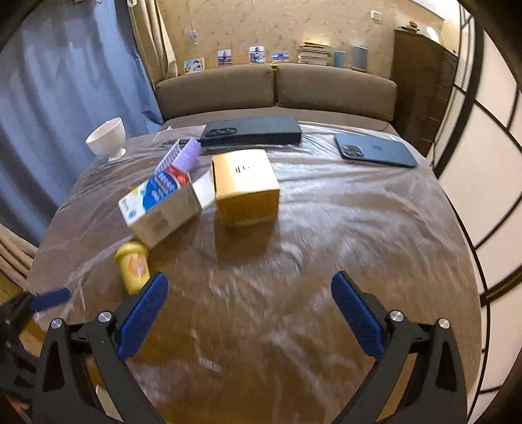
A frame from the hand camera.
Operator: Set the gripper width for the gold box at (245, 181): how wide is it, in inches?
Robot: 2.2in
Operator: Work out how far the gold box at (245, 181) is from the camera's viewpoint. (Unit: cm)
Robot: 17.6cm
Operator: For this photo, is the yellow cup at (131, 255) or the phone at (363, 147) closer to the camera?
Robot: the yellow cup
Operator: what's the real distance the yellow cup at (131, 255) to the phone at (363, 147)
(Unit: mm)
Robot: 336mm
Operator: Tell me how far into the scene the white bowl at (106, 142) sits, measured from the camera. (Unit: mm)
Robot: 285mm
